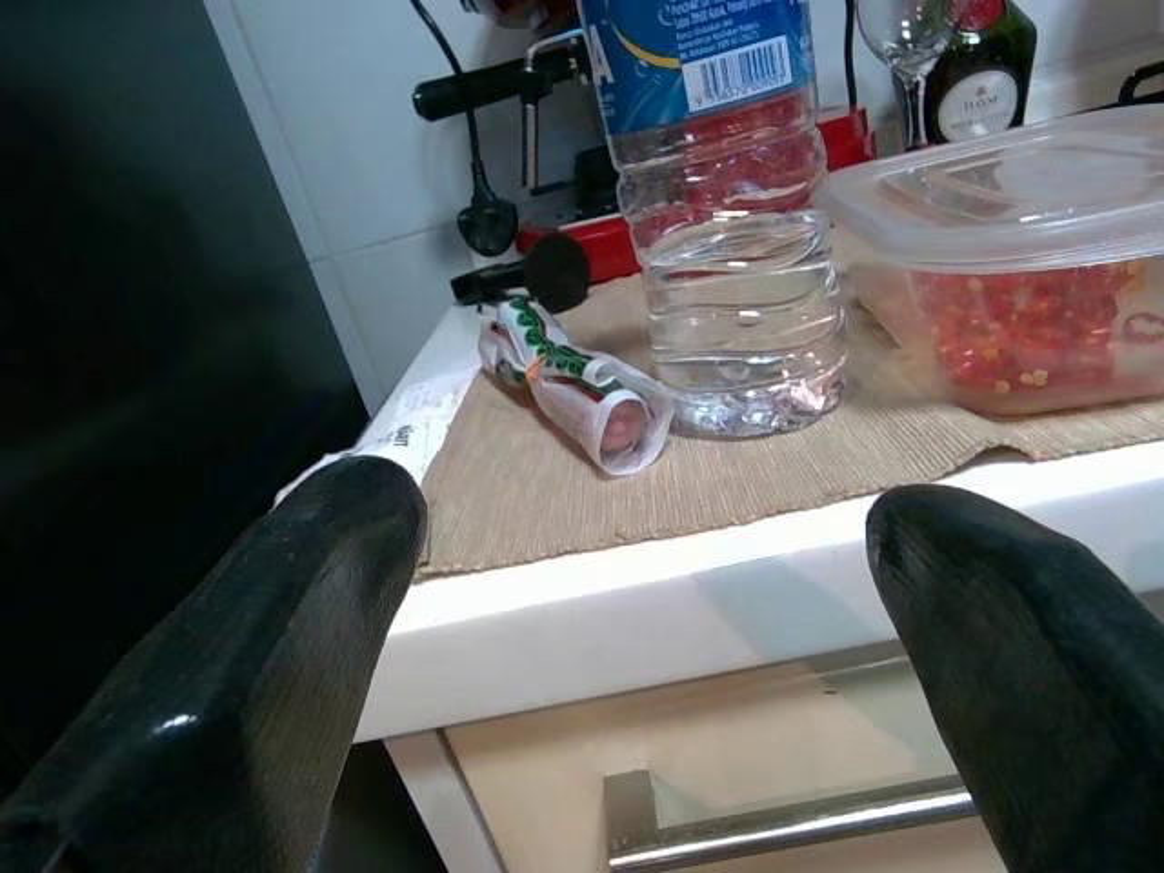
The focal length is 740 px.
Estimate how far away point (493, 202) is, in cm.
57.4
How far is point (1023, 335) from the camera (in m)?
0.195
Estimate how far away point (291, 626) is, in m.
0.064
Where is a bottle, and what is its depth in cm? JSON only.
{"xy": [704, 82], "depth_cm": 18.5}
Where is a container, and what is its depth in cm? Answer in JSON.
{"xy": [1008, 250], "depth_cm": 17.3}
